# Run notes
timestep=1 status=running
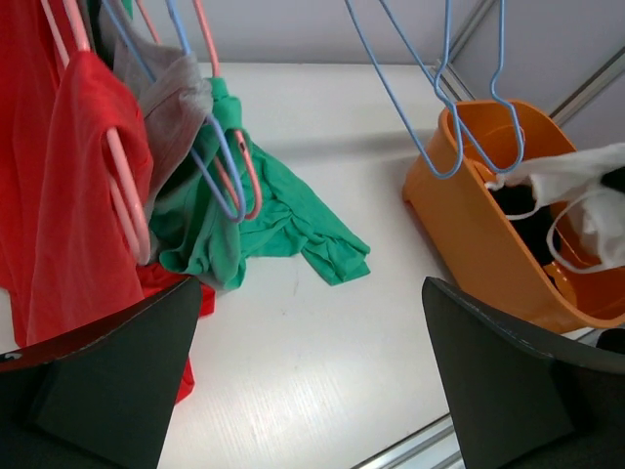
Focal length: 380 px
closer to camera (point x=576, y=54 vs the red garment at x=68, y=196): The red garment at x=68, y=196.
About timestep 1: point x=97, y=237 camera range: 192 mm.
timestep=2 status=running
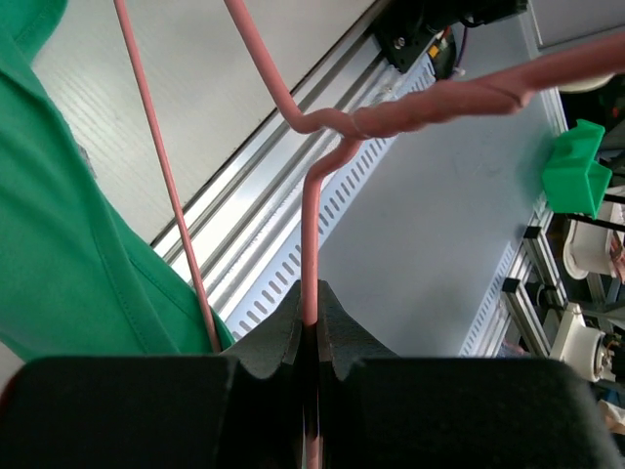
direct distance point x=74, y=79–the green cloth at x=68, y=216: 91 mm.
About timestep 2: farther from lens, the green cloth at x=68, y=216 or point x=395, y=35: Point x=395, y=35.
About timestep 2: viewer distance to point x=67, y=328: 254 mm.
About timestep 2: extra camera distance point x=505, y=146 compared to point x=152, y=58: 379 mm.
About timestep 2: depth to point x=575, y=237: 2114 mm.
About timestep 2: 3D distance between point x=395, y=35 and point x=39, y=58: 354 mm.
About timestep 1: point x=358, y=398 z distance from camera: 492 mm.
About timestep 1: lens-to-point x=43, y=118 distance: 347 mm.
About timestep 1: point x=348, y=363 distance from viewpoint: 511 mm.
